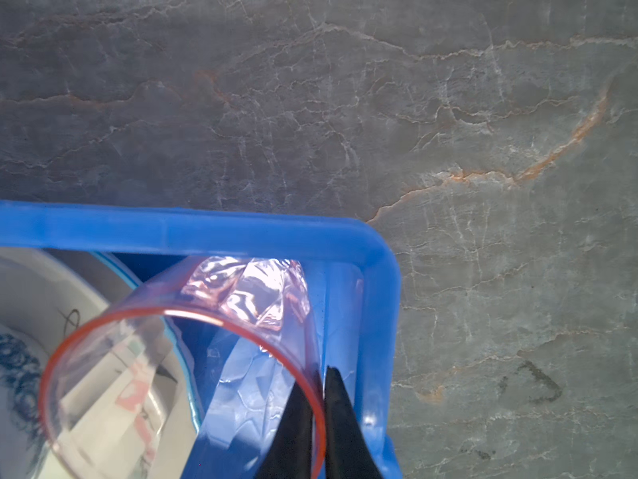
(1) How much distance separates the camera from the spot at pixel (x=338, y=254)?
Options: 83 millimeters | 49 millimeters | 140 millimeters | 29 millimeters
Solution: 83 millimeters
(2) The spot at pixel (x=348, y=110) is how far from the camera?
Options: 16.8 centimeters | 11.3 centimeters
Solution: 16.8 centimeters
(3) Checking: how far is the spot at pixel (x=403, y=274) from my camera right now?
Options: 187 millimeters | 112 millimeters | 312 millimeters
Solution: 187 millimeters
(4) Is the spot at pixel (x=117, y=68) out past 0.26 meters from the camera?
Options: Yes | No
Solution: No
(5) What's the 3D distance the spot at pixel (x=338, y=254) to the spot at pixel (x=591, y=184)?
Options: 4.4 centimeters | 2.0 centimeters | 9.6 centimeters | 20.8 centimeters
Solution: 20.8 centimeters
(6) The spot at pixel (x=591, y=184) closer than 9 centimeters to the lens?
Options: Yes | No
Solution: No
